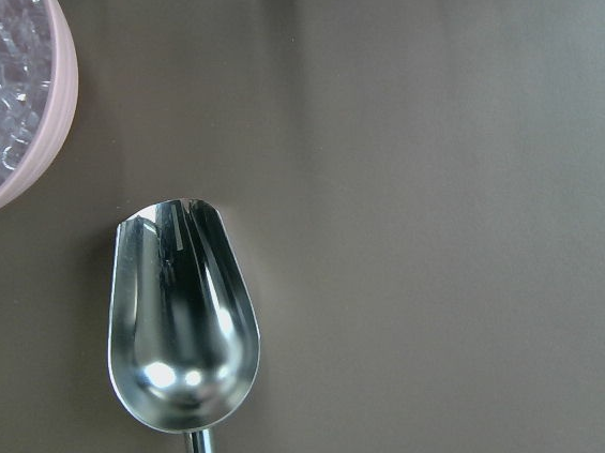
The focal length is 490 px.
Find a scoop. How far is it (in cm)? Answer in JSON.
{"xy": [184, 334], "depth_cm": 32.3}
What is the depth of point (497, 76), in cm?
34.9
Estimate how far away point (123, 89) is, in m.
0.354
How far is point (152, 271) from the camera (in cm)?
32.9
